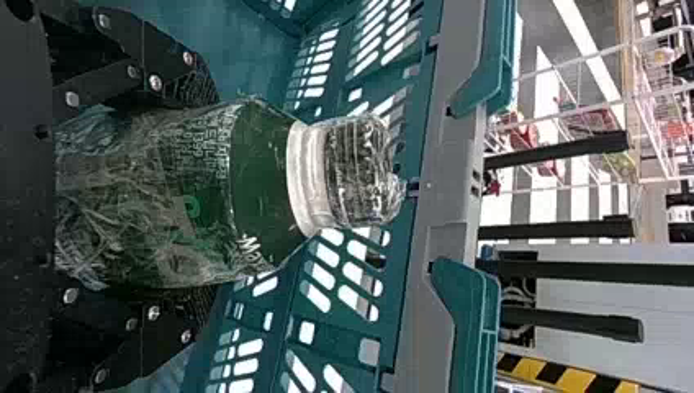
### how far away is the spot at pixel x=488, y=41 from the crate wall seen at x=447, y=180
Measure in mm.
80 millimeters

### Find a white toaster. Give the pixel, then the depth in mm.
not in view

